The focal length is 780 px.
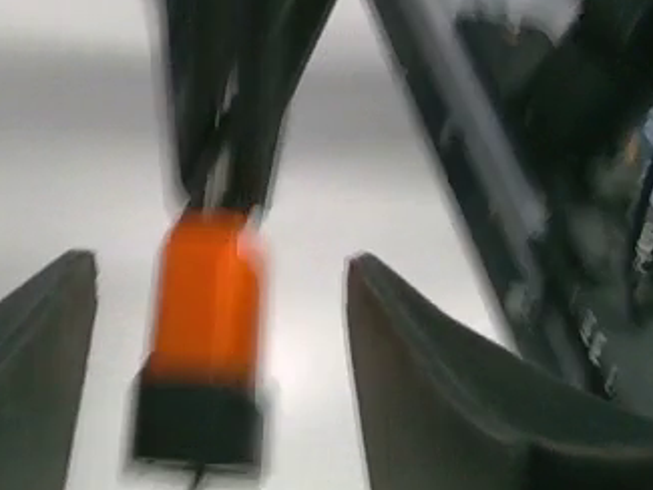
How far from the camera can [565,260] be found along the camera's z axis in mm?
401

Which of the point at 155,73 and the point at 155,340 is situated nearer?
the point at 155,340

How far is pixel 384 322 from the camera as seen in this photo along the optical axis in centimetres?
13.0

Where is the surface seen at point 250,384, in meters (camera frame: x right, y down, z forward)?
(-0.012, 0.022, 0.124)

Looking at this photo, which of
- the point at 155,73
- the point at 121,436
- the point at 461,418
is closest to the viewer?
the point at 461,418

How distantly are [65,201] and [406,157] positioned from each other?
17.7cm

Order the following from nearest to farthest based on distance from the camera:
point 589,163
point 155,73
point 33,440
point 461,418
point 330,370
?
1. point 461,418
2. point 33,440
3. point 330,370
4. point 155,73
5. point 589,163

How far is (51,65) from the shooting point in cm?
35.5

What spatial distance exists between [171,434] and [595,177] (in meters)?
0.357

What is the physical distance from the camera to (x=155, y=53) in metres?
0.385

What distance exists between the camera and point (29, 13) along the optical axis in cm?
36.9

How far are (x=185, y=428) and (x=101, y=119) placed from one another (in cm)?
25.6

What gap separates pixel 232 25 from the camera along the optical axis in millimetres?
135

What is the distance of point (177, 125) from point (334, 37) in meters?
0.319

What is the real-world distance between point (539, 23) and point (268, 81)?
0.417m

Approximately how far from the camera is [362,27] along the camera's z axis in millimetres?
461

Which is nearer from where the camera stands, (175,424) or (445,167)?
(175,424)

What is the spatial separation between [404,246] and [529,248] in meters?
0.075

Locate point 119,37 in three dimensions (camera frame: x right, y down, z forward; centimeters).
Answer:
(-10.5, -10.6, 38.3)

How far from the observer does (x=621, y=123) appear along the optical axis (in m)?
0.418

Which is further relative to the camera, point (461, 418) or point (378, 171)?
point (378, 171)

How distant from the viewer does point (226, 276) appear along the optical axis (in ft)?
0.420

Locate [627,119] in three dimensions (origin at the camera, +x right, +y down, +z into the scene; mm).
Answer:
(154, -65, 415)
